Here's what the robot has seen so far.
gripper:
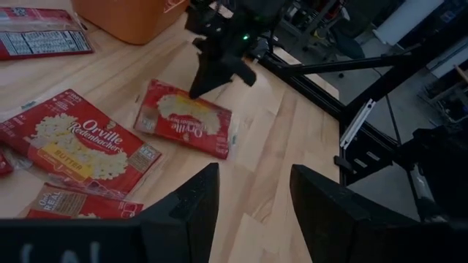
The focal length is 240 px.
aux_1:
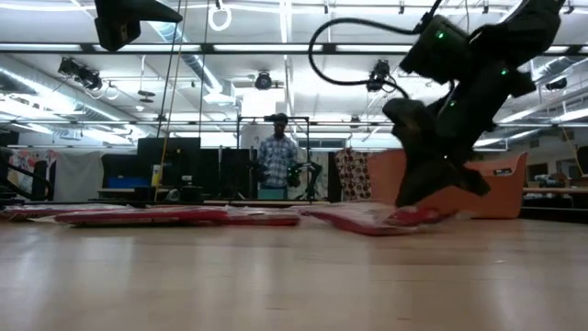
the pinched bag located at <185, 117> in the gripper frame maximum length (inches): 6
